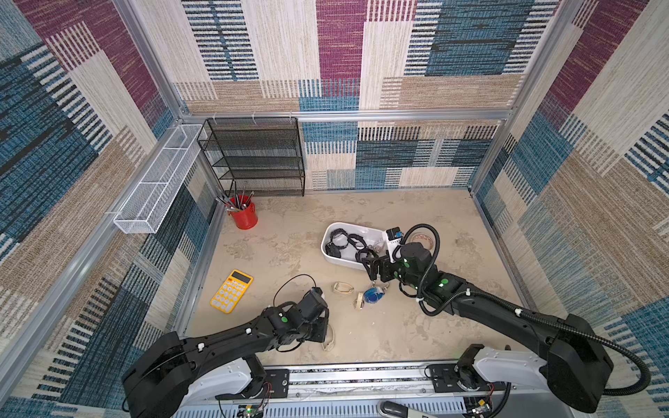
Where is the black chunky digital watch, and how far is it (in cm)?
(331, 250), 96.2 cm
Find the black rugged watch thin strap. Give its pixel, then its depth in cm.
(339, 237), 106.8 cm
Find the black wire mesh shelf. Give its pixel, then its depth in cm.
(258, 156), 112.1 cm
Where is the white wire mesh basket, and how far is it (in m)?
(159, 185), 0.780 m
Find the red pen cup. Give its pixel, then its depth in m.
(246, 218), 1.103 m
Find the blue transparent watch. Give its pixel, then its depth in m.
(372, 295), 0.854 m
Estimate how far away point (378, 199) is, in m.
1.215
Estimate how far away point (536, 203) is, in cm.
88.1
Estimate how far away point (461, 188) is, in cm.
126.0
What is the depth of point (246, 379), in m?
0.615
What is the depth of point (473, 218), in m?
1.142
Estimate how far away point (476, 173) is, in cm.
120.4
